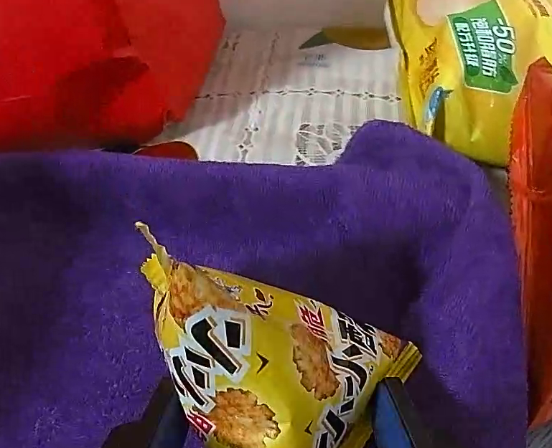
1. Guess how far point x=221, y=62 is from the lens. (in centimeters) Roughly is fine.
25
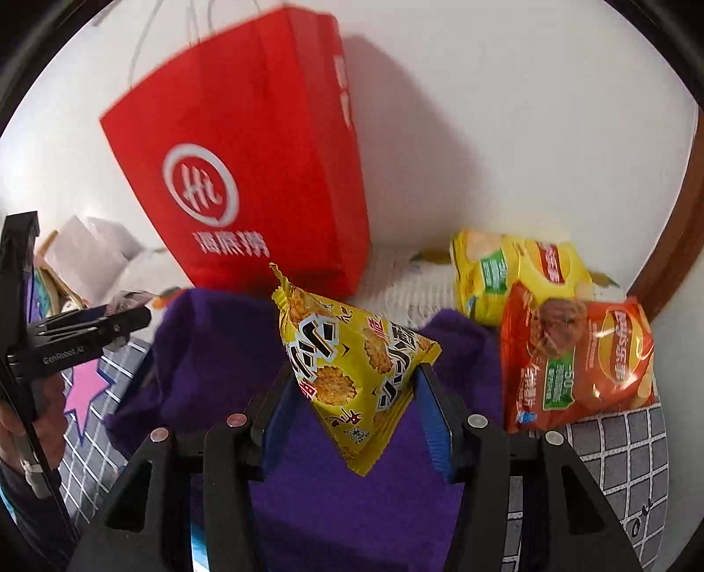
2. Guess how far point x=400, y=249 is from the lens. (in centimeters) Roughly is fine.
34
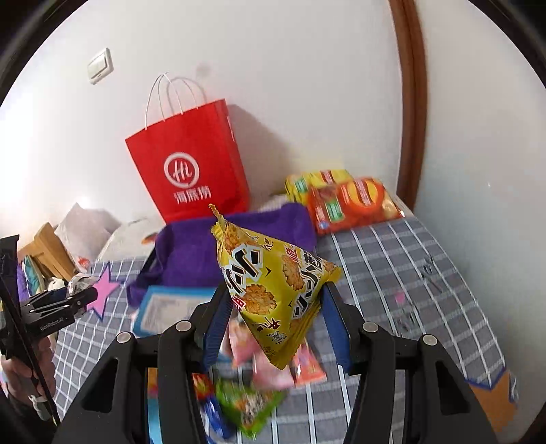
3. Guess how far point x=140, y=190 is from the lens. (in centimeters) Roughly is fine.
54
